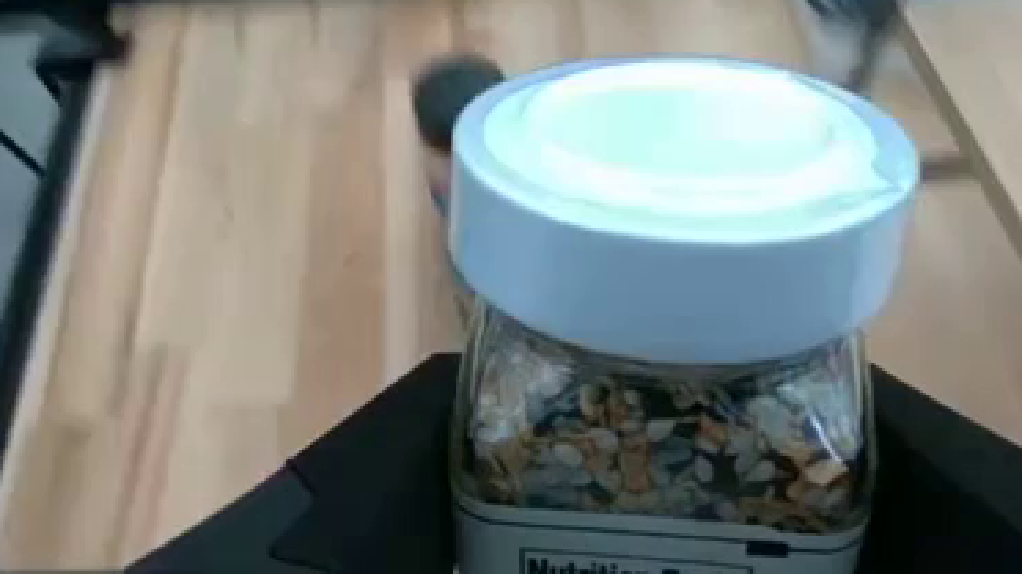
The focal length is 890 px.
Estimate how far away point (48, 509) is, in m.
0.414
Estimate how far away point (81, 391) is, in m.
0.448
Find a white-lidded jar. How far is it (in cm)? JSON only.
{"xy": [682, 185], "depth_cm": 7.6}
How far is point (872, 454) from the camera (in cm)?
8.5
